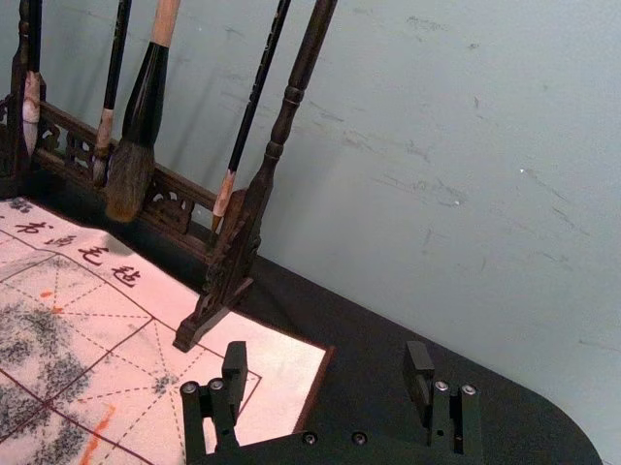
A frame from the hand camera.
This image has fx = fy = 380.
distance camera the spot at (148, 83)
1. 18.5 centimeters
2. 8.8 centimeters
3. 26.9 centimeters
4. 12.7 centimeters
3

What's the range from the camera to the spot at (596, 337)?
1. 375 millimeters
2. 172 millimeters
1

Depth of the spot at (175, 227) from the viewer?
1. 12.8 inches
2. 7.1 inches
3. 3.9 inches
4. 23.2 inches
1

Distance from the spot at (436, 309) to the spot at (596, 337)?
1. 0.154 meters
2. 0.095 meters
1

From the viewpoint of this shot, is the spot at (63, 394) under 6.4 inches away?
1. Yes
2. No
2

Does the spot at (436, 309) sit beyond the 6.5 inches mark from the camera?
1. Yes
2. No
1

